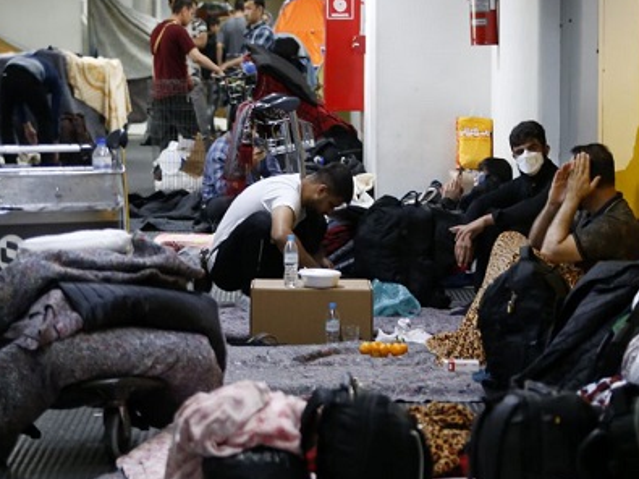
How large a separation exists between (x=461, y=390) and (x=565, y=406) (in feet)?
7.07

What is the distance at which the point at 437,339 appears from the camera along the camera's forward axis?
8860 millimetres

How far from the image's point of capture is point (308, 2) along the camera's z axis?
26.7 meters

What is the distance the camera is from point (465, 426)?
6824 mm

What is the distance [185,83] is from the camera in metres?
17.3

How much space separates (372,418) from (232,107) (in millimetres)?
11471

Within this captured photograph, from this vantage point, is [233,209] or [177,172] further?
[177,172]

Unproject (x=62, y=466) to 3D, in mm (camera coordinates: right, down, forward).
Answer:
(-925, 817, 6684)

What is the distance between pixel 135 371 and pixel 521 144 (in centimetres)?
367

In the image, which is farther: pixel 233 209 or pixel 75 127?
pixel 75 127

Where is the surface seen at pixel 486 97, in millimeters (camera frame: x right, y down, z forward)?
(1261, -1072, 14133)

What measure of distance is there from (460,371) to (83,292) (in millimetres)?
2130

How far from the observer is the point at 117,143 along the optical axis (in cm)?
942

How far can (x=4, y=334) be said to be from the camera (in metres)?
6.58

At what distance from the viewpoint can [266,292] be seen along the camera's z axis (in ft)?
29.1

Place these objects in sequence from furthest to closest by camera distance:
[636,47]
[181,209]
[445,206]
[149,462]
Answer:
[181,209] > [445,206] > [636,47] > [149,462]

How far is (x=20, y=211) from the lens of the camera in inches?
361

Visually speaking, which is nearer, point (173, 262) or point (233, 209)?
point (173, 262)

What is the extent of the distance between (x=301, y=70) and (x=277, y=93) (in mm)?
1355

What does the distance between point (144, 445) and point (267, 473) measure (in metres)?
1.45

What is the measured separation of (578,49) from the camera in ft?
33.6

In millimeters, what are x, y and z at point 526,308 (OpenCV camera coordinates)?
(850, 282, 7662)

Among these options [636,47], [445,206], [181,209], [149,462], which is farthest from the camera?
[181,209]
